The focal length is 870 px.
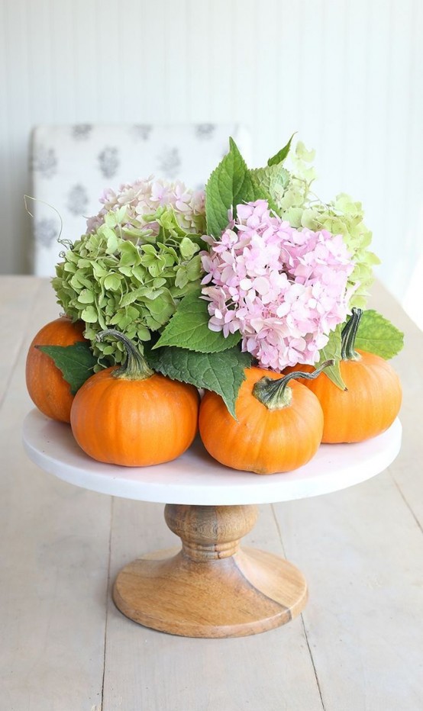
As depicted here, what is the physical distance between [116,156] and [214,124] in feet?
1.03

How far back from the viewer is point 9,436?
5.40ft

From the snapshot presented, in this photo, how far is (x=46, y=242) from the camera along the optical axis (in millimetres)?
2631

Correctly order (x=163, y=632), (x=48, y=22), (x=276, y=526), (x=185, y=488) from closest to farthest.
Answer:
(x=185, y=488) < (x=163, y=632) < (x=276, y=526) < (x=48, y=22)

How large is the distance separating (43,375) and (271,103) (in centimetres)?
216

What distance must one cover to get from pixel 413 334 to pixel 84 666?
1.32 meters

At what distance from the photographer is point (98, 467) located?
2.89ft

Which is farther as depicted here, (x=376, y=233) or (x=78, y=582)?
(x=376, y=233)

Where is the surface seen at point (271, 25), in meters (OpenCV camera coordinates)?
(0.19, -1.07, 2.83)

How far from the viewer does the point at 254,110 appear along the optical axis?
9.53 ft

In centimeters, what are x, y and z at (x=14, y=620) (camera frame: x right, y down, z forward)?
(-24, 32, 107)

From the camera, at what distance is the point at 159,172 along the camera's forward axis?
2.58 m

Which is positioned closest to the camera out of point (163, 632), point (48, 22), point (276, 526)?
point (163, 632)

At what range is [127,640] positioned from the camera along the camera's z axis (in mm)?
1014

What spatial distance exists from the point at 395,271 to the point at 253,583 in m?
2.20

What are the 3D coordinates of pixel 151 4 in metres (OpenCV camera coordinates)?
(-0.19, -1.12, 2.78)

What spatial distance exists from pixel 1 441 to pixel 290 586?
0.72m

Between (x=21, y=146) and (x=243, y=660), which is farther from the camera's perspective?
(x=21, y=146)

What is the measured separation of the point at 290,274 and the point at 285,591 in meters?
0.45

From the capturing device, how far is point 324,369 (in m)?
0.93

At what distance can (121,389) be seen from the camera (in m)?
0.87

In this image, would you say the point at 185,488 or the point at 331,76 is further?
the point at 331,76

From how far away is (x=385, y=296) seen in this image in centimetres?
235
